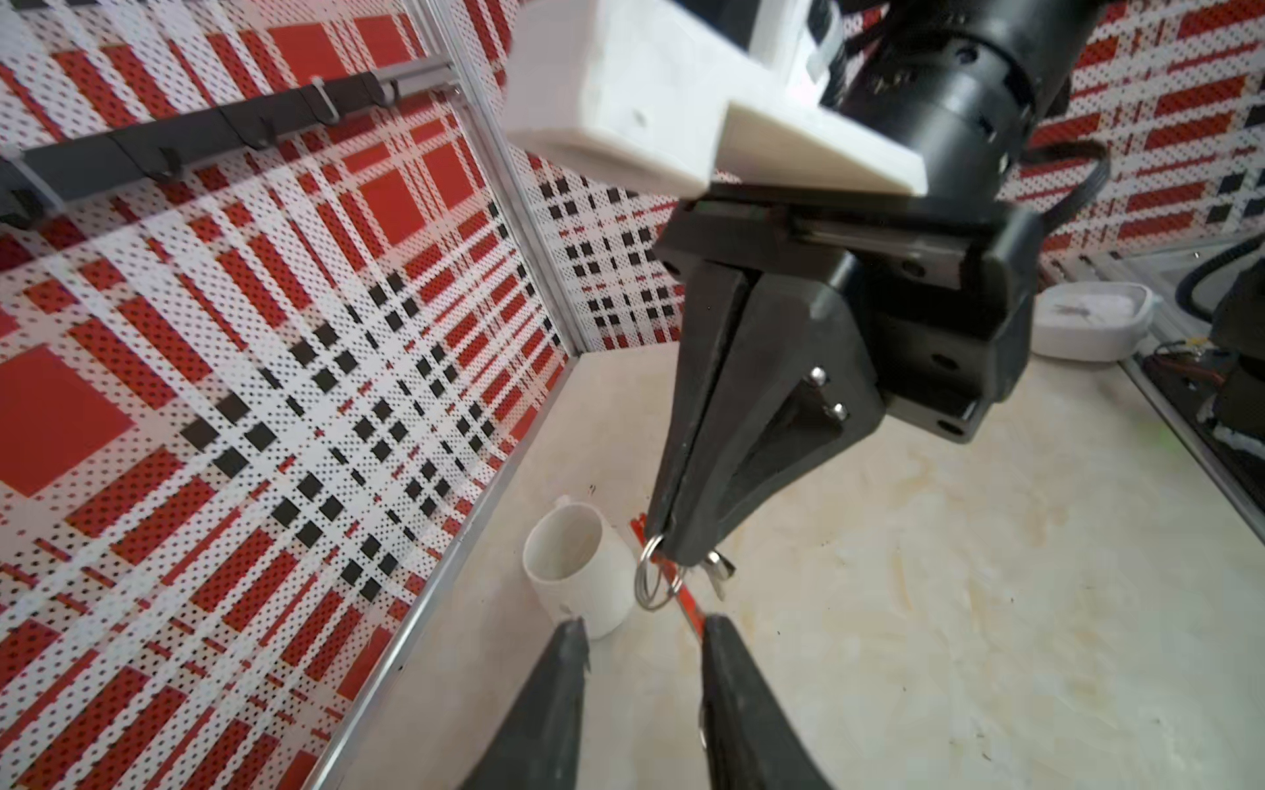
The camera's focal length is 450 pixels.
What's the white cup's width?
82 mm.

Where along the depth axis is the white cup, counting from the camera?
438 mm.

